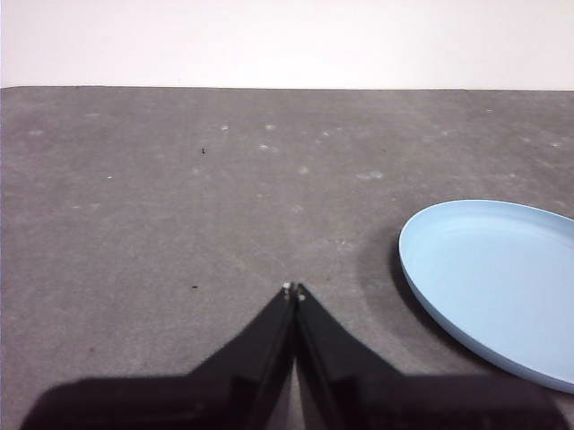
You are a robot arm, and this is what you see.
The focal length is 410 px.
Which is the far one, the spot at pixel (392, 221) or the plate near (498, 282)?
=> spot at pixel (392, 221)
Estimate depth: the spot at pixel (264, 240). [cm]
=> 35.1
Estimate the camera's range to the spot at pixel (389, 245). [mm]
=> 358
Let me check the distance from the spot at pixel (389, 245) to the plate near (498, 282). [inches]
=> 3.5
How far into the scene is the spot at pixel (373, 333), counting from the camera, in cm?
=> 27.1
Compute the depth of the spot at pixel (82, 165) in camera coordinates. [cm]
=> 44.6
